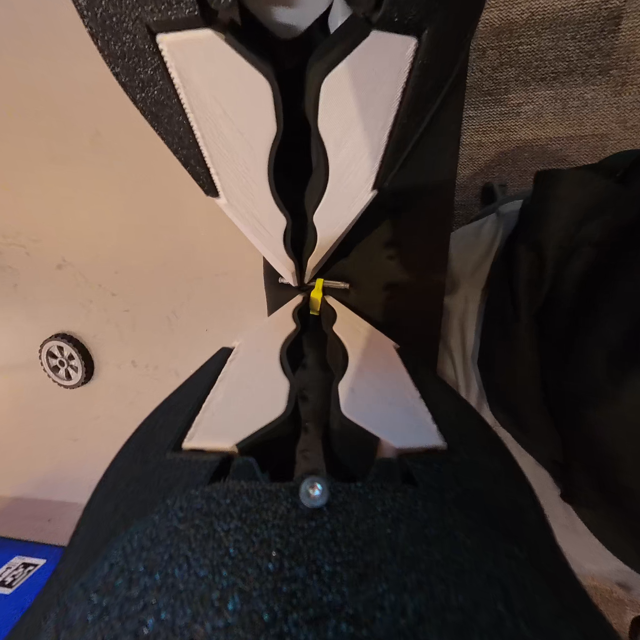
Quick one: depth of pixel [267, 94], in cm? 7.1 cm
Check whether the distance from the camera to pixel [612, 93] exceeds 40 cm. yes
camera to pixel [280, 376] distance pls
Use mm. 82 mm
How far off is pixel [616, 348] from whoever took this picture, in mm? 164 mm
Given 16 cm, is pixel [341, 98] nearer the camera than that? yes
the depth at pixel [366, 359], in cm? 8.8 cm
